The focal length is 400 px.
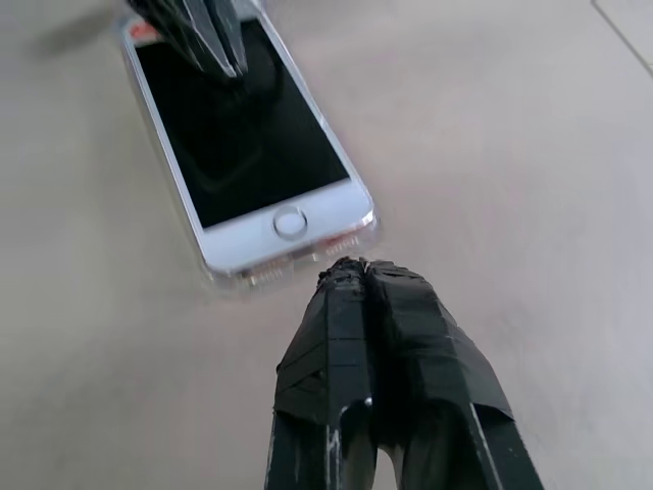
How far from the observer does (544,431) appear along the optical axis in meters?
0.111

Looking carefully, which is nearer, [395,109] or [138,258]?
[138,258]

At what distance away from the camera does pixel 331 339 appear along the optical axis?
63 millimetres

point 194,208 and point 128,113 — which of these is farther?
point 128,113

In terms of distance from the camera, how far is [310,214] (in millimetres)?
123

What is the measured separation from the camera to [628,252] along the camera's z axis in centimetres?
13.6

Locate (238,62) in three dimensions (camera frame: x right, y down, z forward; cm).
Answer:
(-2.8, -6.1, 13.3)

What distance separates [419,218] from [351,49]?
0.262 ft

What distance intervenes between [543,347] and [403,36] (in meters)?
0.133

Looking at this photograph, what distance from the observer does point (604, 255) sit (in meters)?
0.135

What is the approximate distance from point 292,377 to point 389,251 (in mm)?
80

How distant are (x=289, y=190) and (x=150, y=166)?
0.053 metres

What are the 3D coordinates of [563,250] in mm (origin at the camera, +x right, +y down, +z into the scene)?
(83, 2, 136)

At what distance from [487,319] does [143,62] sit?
14.5 centimetres

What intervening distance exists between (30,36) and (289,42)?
0.103m

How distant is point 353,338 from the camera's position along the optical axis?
0.207 ft

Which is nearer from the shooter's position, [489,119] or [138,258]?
[138,258]

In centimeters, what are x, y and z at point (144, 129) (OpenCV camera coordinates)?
(-6.5, -4.2, 14.6)

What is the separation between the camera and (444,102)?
0.157 m

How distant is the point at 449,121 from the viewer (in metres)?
0.154

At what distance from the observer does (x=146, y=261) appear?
12.7cm
